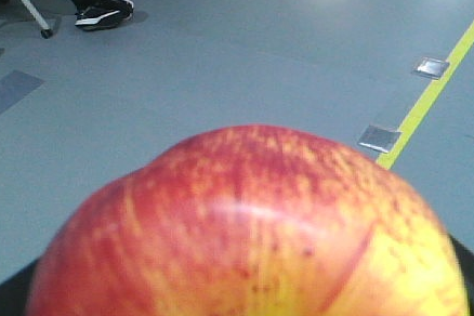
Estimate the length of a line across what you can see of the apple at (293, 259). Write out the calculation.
Actual size ~ 6.8 cm
Edges: (40, 259), (457, 259)
Apparent size = 457 - 40 = 417 px
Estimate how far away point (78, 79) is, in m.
2.494
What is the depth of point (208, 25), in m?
2.660
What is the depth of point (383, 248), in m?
0.080
